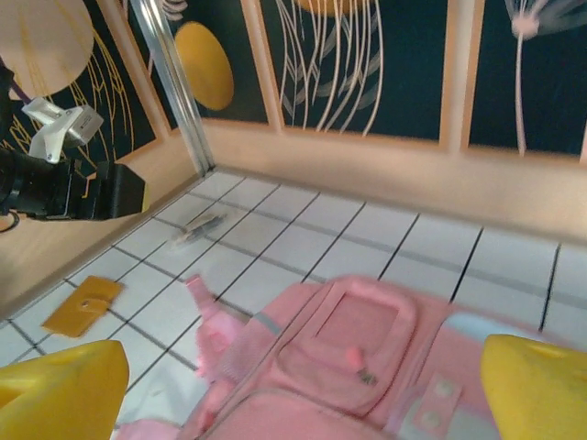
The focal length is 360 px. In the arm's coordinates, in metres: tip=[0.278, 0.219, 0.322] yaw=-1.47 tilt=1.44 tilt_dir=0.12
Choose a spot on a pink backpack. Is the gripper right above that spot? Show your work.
Pink backpack: pixel (349, 357)
Going straight down, the gripper lands: below the image
Offset right in the image: about 0.012 m
Offset up in the image: about 0.162 m
Image right, in the arm's axes = (cos(yaw), sin(yaw)) = (cos(-1.47), sin(-1.47)) = (0.101, -0.995)
Image up, in the arm's axes = (-sin(yaw), cos(yaw)) = (0.995, 0.101)
Move = offset right * image right + offset up * image up = 0.012 * (0.101, -0.995) + 0.162 * (0.995, 0.101) = (0.162, 0.004) m
New position = tip + move = (0.278, 0.219) + (0.162, 0.004) = (0.440, 0.223) m
Distance to move = sqrt(0.162^2 + 0.004^2) = 0.162 m
Lined up (within 0.02 m)? 0.162 >= 0.02, so no
